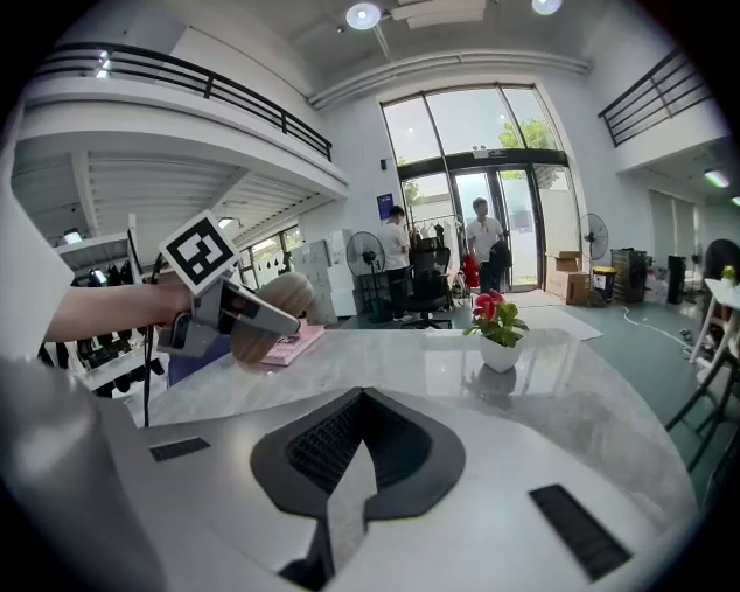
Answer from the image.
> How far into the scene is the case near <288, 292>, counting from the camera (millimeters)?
234 millimeters.
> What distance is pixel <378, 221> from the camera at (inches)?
124 inches.
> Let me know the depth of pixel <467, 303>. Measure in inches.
111 inches.
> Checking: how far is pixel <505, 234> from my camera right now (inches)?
108 inches.
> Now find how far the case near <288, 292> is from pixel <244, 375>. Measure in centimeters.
42 centimeters.
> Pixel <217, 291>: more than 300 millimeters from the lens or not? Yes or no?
No.
